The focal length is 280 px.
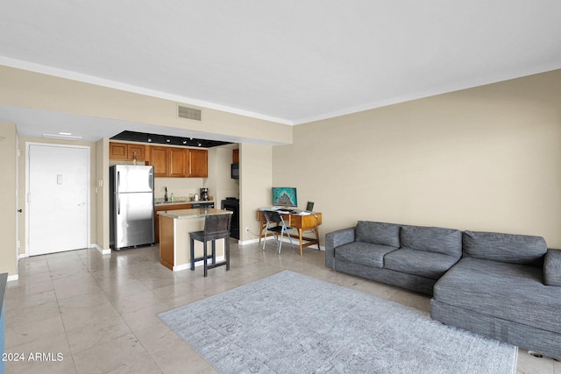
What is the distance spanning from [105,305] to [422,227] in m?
4.05

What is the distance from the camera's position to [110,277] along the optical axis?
3.92 metres

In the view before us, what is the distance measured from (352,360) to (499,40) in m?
3.09

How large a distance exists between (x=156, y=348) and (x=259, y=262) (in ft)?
8.05

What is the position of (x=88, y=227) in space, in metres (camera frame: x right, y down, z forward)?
(-3.88, 0.82, 5.60)

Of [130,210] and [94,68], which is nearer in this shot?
[94,68]

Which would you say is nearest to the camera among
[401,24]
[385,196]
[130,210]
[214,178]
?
[401,24]

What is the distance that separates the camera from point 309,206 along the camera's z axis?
5449mm

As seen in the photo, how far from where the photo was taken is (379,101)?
4.45 metres

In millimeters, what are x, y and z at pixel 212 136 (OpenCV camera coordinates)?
(-1185, -887, 4820)

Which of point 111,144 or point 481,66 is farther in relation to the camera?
point 111,144

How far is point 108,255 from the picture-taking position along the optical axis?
5.09 metres

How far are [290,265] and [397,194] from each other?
2.03 m

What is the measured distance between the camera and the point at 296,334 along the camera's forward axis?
2.46 meters

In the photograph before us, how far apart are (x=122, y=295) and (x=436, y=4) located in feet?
13.8

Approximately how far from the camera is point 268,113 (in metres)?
5.20

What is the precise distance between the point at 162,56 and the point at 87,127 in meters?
2.09

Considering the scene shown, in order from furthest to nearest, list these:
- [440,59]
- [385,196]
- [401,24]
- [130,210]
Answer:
[130,210]
[385,196]
[440,59]
[401,24]

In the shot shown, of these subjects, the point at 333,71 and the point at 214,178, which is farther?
the point at 214,178

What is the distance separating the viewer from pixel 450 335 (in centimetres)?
241

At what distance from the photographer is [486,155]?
11.6 ft

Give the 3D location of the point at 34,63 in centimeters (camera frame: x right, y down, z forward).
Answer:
(-261, -131, 293)

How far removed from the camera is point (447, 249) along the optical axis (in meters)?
3.50
